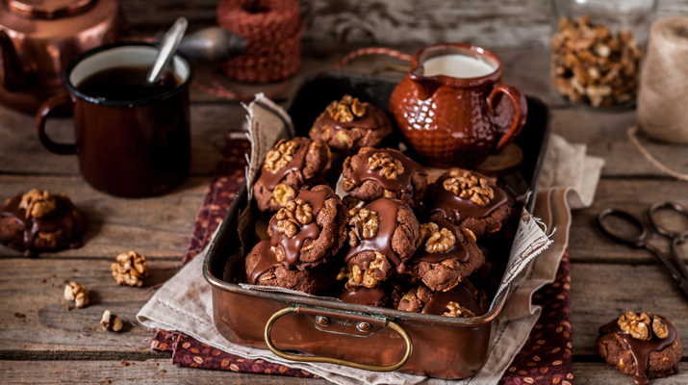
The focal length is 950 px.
* **object width the copper baking tray at (342, 318):** 21.5 cm
* **object width the chocolate cookie at (380, 242):** 5.5 cm
* **physical length of the walnut piece at (469, 187):** 3.2 cm
* **more distant: the chocolate cookie at (380, 242) or the linen cloth at (514, 320):** the linen cloth
